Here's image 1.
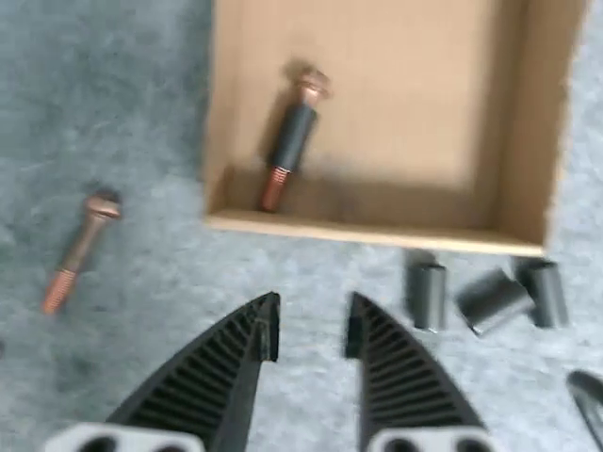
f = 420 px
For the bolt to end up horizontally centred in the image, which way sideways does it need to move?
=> Right.
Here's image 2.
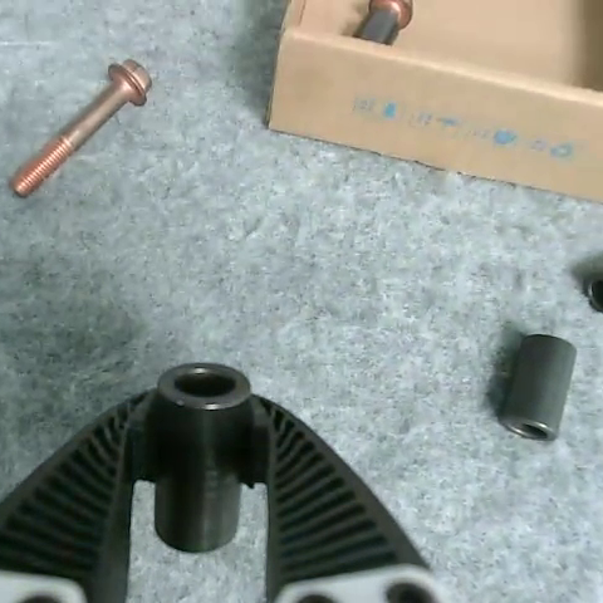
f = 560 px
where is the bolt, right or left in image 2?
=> Left.
